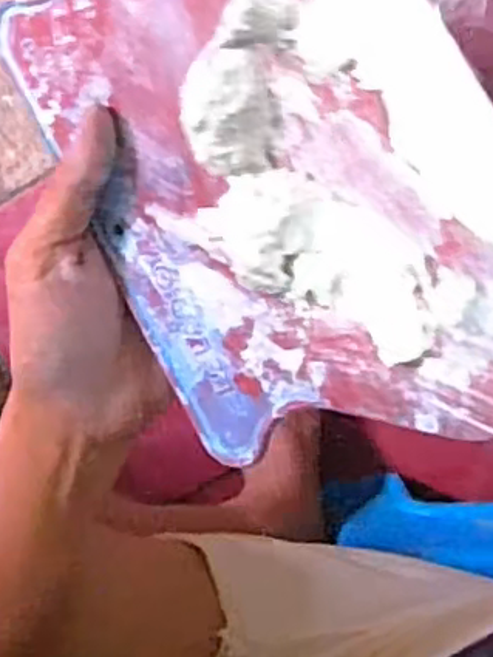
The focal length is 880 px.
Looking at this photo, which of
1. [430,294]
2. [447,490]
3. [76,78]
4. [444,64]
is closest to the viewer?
[444,64]

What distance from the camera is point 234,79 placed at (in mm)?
240

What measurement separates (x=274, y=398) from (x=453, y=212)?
0.287ft

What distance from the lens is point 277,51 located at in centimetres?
23.9

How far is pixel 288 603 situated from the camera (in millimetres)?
458

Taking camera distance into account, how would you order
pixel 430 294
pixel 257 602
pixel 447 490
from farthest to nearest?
1. pixel 447 490
2. pixel 257 602
3. pixel 430 294

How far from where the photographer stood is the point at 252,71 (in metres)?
0.24

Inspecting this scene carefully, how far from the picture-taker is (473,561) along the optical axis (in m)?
0.66

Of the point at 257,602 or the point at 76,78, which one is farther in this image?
the point at 257,602

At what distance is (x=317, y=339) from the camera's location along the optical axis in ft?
0.87

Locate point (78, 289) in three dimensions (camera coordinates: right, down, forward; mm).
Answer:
(-58, -13, 298)

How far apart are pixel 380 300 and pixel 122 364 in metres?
0.11

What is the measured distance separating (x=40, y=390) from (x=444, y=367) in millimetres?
141

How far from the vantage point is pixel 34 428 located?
32.1cm

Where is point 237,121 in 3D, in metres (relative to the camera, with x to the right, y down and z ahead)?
(-0.003, -0.058, 0.242)

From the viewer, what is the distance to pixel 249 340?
282 mm

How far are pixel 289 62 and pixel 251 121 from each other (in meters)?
0.02

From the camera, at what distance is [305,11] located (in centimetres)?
23.0

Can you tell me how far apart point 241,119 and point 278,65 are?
0.02 meters

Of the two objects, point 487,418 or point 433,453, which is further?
point 433,453

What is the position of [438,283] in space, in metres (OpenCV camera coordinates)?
(0.051, -0.012, 0.237)

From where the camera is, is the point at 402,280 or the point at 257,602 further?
the point at 257,602

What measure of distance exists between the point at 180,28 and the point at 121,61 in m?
0.03
